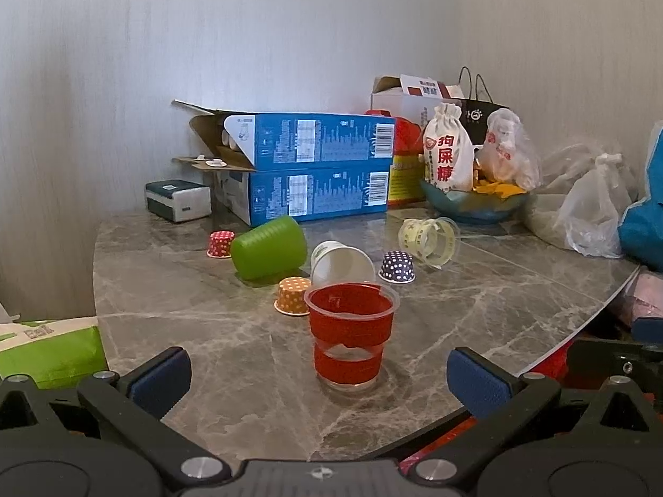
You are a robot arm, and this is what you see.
Which is further off, the red cup located at (x=351, y=318) or the green cup located at (x=271, y=248)? Answer in JSON.
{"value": "green cup"}

Any idea how wide the green cup located at (x=271, y=248) is? Measure in millimetres. Answer in JSON.
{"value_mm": 63}

What's the actual width across the red cup located at (x=351, y=318)? Measure in millimetres. Answer in JSON.
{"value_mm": 60}

Check the length of the red cup located at (x=351, y=318). Measure in millimetres. Answer in JSON.
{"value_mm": 86}

